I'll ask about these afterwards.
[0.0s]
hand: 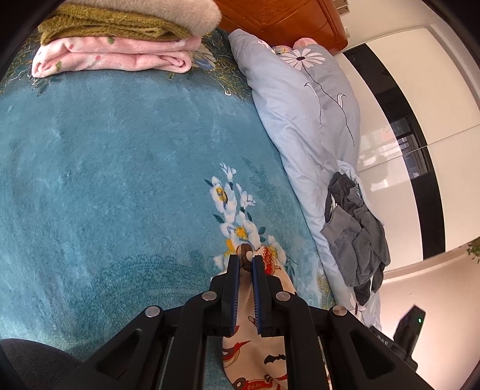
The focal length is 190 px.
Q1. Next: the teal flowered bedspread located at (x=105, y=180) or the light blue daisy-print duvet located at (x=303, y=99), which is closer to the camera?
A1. the teal flowered bedspread

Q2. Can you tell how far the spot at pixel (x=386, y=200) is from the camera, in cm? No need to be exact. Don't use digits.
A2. one hundred twenty centimetres

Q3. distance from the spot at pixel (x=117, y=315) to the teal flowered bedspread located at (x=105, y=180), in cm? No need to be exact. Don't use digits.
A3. fourteen centimetres

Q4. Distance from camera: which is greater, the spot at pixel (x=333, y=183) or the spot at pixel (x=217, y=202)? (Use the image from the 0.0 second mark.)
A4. the spot at pixel (x=333, y=183)

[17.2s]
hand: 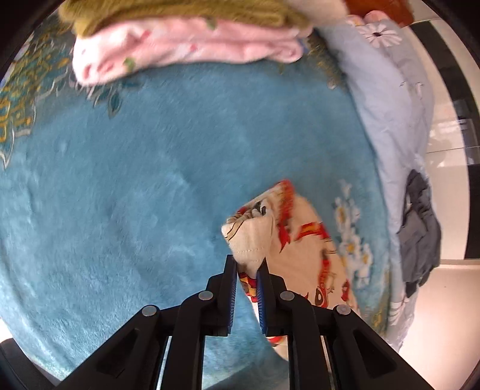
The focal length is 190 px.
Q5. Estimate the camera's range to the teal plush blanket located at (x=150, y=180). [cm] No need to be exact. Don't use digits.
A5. thirteen centimetres

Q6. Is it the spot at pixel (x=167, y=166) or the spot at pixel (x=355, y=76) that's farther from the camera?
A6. the spot at pixel (x=355, y=76)

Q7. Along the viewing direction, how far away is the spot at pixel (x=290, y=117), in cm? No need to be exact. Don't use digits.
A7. twenty-one centimetres

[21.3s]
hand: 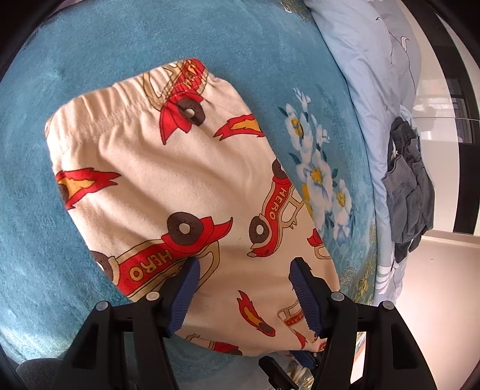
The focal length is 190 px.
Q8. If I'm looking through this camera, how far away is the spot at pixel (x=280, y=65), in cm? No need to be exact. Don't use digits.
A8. seventeen centimetres

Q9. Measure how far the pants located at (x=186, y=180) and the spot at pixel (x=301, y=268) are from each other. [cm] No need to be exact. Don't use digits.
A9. nine centimetres

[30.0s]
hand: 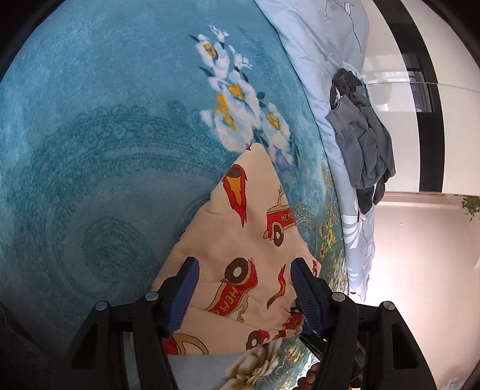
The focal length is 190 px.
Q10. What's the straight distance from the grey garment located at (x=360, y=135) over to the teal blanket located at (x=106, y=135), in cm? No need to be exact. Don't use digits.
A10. fifty-three centimetres

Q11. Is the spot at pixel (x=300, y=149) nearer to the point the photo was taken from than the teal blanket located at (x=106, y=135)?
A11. no

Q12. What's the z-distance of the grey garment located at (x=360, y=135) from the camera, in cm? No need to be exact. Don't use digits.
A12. thirty-nine centimetres

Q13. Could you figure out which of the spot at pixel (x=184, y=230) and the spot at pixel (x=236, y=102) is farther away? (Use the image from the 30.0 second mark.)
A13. the spot at pixel (x=236, y=102)

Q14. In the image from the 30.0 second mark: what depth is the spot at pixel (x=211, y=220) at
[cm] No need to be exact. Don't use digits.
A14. sixteen centimetres

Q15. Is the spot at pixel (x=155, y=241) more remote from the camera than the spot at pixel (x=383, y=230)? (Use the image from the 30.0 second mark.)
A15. no

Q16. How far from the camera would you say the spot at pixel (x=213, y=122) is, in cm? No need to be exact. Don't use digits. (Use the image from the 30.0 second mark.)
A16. eighteen centimetres

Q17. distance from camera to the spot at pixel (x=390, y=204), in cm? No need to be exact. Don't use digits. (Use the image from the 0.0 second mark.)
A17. one hundred eighteen centimetres

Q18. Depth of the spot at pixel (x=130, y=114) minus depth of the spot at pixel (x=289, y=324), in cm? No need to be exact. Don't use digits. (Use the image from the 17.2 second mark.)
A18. six centimetres

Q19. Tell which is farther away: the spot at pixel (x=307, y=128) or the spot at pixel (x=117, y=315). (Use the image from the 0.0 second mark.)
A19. the spot at pixel (x=307, y=128)

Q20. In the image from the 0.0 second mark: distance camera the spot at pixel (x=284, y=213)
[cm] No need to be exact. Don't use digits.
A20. forty centimetres

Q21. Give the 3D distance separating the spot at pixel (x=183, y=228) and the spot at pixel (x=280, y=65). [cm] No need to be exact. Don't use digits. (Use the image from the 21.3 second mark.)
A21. twenty-two centimetres

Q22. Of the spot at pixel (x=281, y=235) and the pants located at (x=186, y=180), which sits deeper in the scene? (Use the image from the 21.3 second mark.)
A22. the spot at pixel (x=281, y=235)

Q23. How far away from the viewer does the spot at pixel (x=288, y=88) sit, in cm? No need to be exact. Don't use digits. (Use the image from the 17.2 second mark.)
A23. twenty-two centimetres

